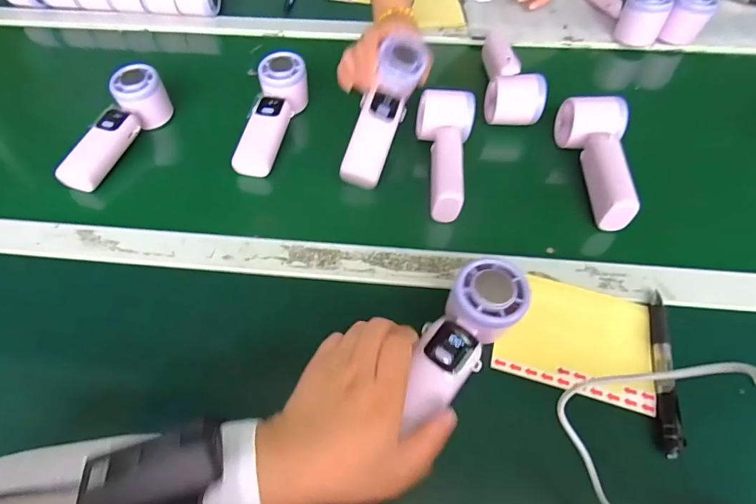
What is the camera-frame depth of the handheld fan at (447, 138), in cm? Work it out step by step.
Edges: (454, 90), (437, 222)
Physical size across the line of sight ≈ 14.2 cm
Apparent size = sqrt((454 - 437)^2 + (222 - 90)^2) = 133 px
Focal length ≈ 430 px
Distance from the camera = focal length * physical size / apparent size = 430 * 14.2 / 133 = 45.9 cm
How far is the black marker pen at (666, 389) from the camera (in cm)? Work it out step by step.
Edges: (649, 293), (673, 459)
Physical size across the line of sight ≈ 13.3 cm
Apparent size = sqrt((673 - 649)^2 + (459 - 293)^2) = 168 px
Distance from the camera = focal length * physical size / apparent size = 430 * 13.3 / 168 = 34.0 cm
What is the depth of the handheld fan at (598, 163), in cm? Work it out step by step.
Edges: (587, 96), (604, 231)
Physical size across the line of sight ≈ 14.4 cm
Apparent size = sqrt((604 - 587)^2 + (231 - 96)^2) = 136 px
Distance from the camera = focal length * physical size / apparent size = 430 * 14.4 / 136 = 45.5 cm
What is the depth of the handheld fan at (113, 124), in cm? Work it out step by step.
Edges: (55, 178), (160, 79)
Physical size across the line of sight ≈ 16.7 cm
Apparent size = sqrt((160 - 55)^2 + (178 - 79)^2) = 144 px
Distance from the camera = focal length * physical size / apparent size = 430 * 16.7 / 144 = 49.9 cm
